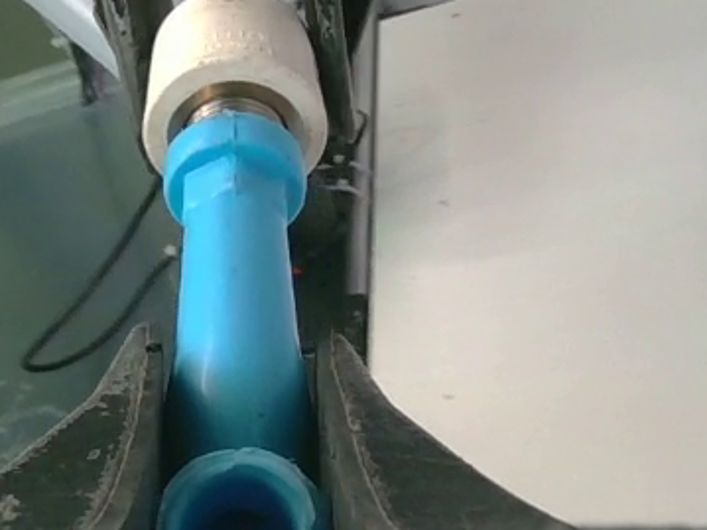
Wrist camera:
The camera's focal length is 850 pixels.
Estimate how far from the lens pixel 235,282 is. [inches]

5.1 inches

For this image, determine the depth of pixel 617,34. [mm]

641 millimeters

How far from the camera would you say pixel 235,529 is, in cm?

10.2 centimeters

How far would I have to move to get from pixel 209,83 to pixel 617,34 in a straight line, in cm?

54.4 centimeters

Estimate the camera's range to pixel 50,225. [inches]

28.6 inches

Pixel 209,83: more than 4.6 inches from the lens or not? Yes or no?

Yes

